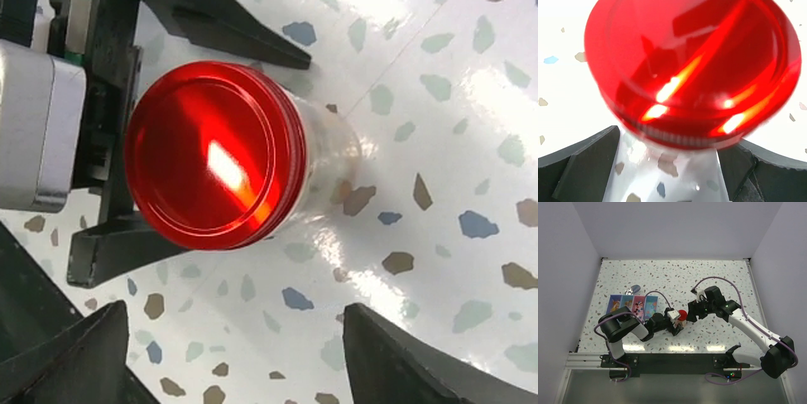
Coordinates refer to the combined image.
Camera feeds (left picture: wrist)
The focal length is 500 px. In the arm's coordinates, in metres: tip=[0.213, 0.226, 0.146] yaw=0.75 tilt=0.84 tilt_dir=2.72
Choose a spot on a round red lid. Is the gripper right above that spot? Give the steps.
Round red lid: at (216, 151)
Spot straight below the gripper: (335, 258)
Gap right in the image ≈ -0.014 m
Gap up in the image ≈ 0.050 m
Image right, in the arm's axes = (cos(yaw), sin(yaw)) = (cos(0.75), sin(0.75)) = (0.732, 0.682)
Image up, in the arm's axes = (-sin(yaw), cos(yaw)) = (-0.682, 0.732)
Move = gap right × image right + gap up × image up = -0.014 × (0.732, 0.682) + 0.050 × (-0.682, 0.732) = (-0.044, 0.027) m
New position = tip + move = (0.213, 0.226) + (-0.044, 0.027) = (0.169, 0.253) m
Length of the move = √((-0.044)² + 0.027²) = 0.052 m
Lined up (within 0.02 m)? 0.052 ≥ 0.02, so no
